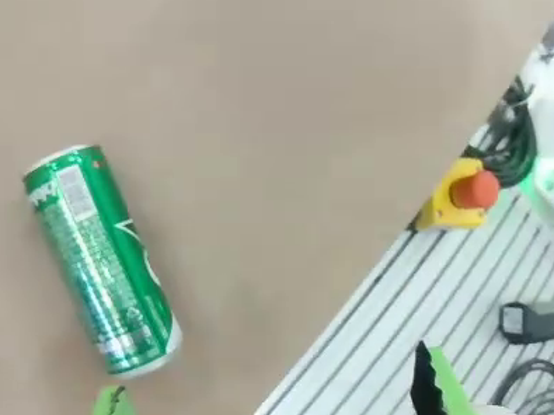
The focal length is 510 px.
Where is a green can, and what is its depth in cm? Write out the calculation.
Pixel: (76, 199)
Endpoints: (56, 153), (151, 370)
Size in the image = √((151 − 56)² + (370 − 153)²) = 237 px
True size ≈ 13.4 cm
Distance = focal length × true size ÷ size in the image = 510 × 13.4 ÷ 237 = 28.8 cm
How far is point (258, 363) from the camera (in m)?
0.353
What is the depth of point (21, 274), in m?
0.306
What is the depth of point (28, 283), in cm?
30.8
